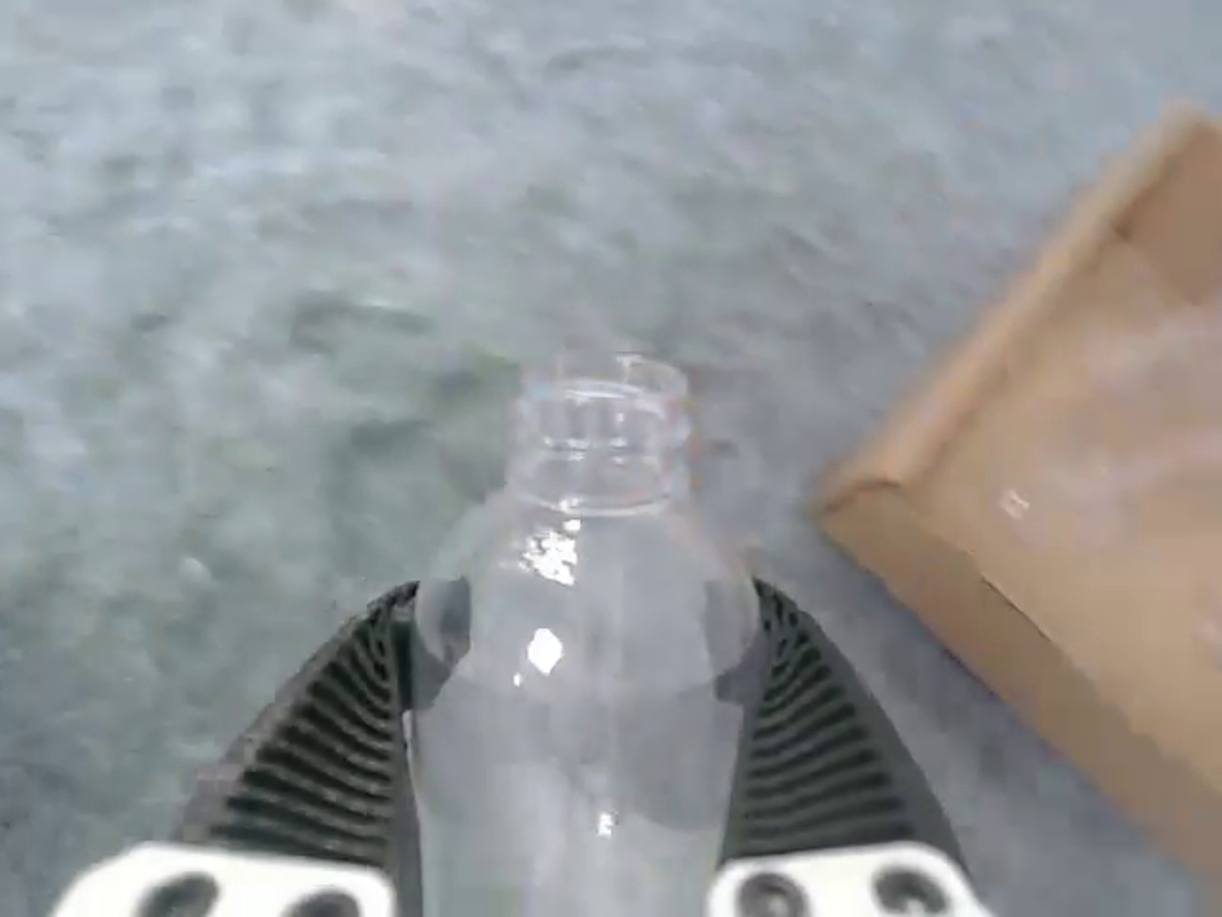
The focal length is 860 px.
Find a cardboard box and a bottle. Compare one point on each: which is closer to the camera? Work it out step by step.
Cardboard box: at (1033, 505), depth ≈ 28.0 cm
Bottle: at (587, 648), depth ≈ 10.9 cm
Depths: 10.9 < 28.0
Closer to the camera: bottle
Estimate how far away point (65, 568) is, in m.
0.222
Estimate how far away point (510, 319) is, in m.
0.254
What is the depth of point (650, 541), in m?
0.115
